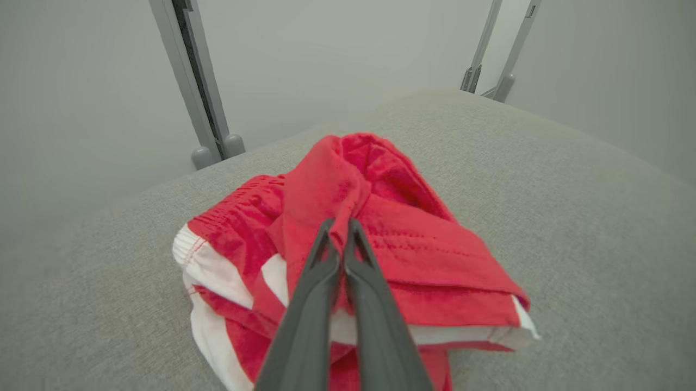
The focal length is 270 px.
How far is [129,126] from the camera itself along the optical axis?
0.44 m

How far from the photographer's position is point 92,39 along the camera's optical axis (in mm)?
347

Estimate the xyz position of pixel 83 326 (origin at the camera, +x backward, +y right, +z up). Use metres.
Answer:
(-0.154, -0.162, -0.073)

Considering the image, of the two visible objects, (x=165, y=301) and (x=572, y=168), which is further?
(x=572, y=168)

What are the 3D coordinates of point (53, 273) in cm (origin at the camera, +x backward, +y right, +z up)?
(-18.1, -21.5, -4.8)

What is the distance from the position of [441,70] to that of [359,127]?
77.8 cm

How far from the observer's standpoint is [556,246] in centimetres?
22.4

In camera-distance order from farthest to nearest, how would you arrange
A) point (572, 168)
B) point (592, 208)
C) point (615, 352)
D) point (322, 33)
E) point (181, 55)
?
point (322, 33) > point (181, 55) > point (572, 168) > point (592, 208) > point (615, 352)

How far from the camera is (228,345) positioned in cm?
13.4

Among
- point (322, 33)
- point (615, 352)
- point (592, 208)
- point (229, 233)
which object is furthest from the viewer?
point (322, 33)

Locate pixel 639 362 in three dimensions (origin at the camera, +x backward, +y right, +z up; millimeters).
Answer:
(-164, 194, -104)

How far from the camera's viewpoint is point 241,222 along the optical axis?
14.4cm

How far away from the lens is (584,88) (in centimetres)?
78.5

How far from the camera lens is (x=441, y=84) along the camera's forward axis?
1015 mm

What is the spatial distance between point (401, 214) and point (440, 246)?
20 mm

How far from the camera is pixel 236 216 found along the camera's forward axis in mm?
145

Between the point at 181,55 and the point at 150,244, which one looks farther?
the point at 181,55

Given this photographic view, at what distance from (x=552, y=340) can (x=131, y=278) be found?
0.28 metres

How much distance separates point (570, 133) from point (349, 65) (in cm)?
51.3

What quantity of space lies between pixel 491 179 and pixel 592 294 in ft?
0.45

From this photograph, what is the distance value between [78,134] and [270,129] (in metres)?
0.35

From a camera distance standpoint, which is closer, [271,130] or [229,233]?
[229,233]

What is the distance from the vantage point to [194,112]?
19.74 inches
